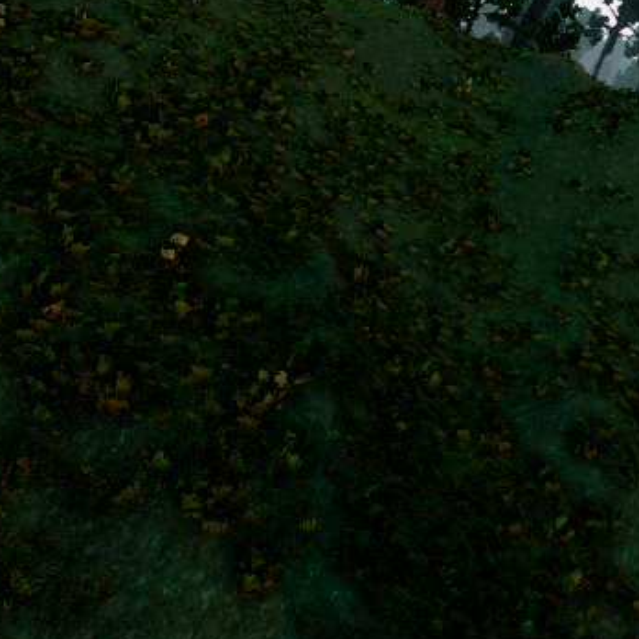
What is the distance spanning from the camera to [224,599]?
6495 millimetres

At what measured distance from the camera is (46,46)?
12252mm

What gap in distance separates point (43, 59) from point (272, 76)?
4763mm

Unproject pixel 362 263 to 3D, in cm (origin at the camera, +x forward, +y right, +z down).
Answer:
(1192, 94, -118)

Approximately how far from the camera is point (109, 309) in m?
8.62

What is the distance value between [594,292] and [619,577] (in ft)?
19.2

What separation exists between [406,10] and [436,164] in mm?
6393

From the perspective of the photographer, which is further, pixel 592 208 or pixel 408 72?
pixel 408 72

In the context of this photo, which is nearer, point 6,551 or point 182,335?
point 6,551

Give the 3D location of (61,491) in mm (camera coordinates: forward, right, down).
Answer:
(7038, -2652, 1764)

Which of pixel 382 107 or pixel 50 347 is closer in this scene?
pixel 50 347

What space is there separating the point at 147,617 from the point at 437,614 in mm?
3246

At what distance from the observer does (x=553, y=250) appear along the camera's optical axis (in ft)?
42.7

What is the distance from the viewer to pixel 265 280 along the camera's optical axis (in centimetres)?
1012

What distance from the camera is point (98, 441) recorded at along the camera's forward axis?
7.34 meters

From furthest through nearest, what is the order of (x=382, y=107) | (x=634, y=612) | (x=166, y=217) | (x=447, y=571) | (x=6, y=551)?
(x=382, y=107), (x=166, y=217), (x=634, y=612), (x=447, y=571), (x=6, y=551)

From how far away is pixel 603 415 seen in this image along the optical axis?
404 inches

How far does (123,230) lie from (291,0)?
10.00 meters

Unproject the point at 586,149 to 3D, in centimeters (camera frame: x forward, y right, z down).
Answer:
(1449, 719, -456)

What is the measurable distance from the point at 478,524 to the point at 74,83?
431 inches

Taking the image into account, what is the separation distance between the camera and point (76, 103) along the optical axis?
38.7ft

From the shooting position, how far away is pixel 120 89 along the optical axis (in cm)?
1209

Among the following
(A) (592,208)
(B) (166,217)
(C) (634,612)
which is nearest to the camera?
(C) (634,612)
